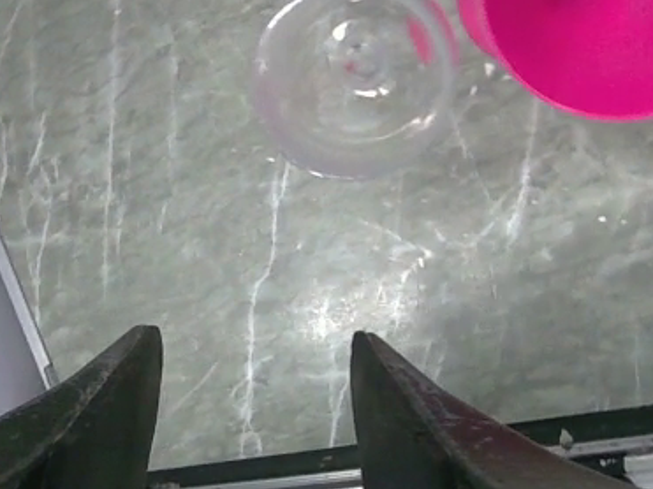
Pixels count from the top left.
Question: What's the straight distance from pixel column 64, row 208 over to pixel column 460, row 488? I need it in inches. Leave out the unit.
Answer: 15.3

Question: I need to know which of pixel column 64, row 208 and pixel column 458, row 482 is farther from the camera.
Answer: pixel column 64, row 208

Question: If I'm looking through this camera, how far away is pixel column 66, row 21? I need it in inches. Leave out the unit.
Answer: 15.0

